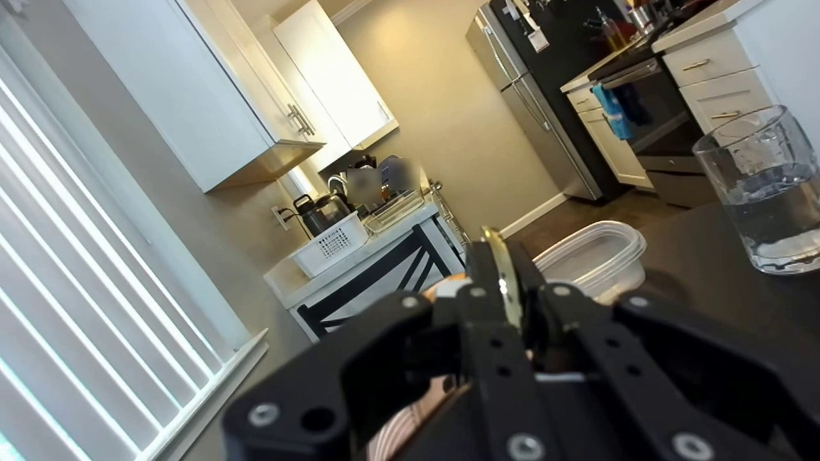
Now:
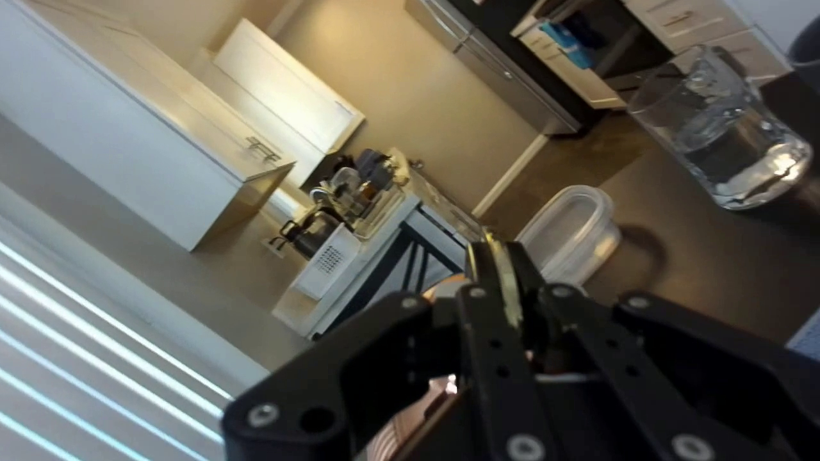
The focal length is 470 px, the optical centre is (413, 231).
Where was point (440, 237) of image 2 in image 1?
[447, 251]
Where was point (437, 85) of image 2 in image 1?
[476, 116]
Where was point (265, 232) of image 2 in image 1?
[277, 200]
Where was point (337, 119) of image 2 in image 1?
[373, 118]
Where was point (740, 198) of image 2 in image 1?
[779, 264]
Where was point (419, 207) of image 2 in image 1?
[435, 217]
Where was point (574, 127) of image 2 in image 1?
[595, 195]
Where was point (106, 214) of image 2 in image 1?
[138, 133]
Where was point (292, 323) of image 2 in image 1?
[280, 292]
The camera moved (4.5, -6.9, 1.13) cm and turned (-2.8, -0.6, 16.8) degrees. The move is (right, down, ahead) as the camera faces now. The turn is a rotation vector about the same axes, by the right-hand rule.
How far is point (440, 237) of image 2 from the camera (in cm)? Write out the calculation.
Match in image 1: (447, 251)
Lens distortion: small
Without the rotation = (447, 251) rotated by (2.8, 0.6, -16.8) degrees = (453, 217)
Shift in y = 217 - 237 = -20 px
Pixels from centre = 217 - 231 = -14 px
Depth = (focal length * move down - pixels from centre * move ahead) / shift = (470 * (-6.9) - (-14) * 1.13) / (-20) = (-3243 - (-15.82)) / (-20) = -3227.18 / (-20) = 161.4 cm
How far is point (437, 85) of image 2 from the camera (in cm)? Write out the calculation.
Match in image 1: (476, 116)
Lens distortion: small
Without the rotation = (476, 116) rotated by (2.8, 0.6, -16.8) degrees = (442, 77)
Shift in y = 77 - 85 = -8 px, too small to triangulate
Estimated depth ≈ 422.4 cm
